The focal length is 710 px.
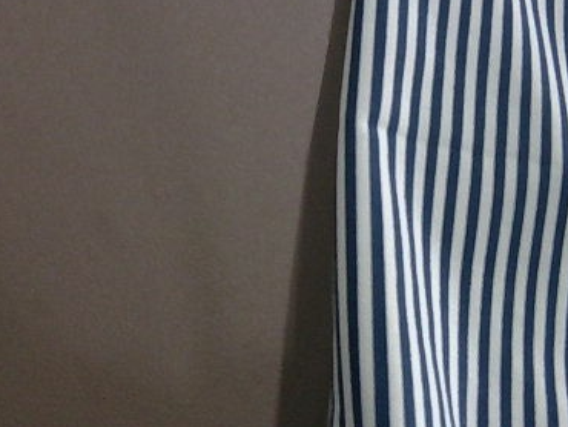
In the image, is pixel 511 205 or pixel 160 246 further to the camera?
pixel 511 205

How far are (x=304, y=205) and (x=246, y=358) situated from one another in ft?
0.132

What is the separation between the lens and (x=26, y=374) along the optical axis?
0.160 meters

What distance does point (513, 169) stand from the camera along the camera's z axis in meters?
0.210

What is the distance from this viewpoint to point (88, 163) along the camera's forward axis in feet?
0.554

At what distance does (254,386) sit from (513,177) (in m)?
0.100

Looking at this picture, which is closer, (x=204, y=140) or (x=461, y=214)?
(x=204, y=140)

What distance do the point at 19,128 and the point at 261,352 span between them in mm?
75

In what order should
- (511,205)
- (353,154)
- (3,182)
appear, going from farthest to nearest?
(511,205) > (353,154) > (3,182)

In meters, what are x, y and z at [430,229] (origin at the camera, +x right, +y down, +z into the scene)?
(0.041, 0.005, 0.200)

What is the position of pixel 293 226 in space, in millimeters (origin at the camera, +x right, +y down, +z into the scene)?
(3, 3, 179)

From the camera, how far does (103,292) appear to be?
166mm

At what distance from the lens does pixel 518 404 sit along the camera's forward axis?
20.3 centimetres

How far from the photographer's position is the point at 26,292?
0.163 metres

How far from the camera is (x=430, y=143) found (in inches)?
7.91

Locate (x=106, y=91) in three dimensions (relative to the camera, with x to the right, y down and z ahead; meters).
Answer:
(-0.041, -0.029, 0.172)

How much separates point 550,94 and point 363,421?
0.387 feet

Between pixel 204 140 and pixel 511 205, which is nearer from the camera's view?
pixel 204 140

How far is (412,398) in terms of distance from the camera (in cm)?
16.6

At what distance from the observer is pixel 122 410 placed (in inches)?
6.45

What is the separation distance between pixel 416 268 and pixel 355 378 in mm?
39

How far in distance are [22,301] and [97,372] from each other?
0.88 inches

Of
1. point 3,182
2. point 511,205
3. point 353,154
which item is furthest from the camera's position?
point 511,205
